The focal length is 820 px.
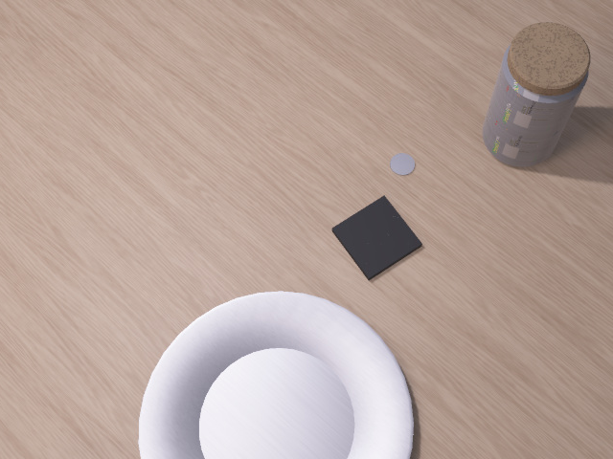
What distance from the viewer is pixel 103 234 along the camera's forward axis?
837mm

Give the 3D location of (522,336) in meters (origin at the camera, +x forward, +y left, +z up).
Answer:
(0.775, -0.205, -0.102)

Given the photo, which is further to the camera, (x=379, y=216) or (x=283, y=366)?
(x=379, y=216)

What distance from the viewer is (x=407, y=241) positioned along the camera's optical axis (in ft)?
2.660

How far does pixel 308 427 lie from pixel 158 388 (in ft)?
0.468

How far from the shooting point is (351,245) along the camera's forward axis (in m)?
0.812

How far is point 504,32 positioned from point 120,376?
552 millimetres

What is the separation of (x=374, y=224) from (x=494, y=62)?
0.240m

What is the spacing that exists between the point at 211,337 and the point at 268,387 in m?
0.072

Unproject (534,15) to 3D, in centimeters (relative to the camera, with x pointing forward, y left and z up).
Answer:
(92.1, -25.8, 24.2)

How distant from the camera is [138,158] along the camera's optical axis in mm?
871

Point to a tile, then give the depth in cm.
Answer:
[376,237], 81.4 cm

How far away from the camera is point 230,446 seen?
2.440 feet

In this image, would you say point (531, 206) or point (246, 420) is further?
point (531, 206)

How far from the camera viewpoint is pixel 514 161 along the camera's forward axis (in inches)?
32.72

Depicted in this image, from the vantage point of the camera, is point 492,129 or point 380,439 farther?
point 492,129

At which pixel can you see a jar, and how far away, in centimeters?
[535,93], 72.3 centimeters

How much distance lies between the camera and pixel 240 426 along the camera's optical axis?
0.750m

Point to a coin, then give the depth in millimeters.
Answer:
(402, 163), 852 millimeters

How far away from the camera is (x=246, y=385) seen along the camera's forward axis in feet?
2.510
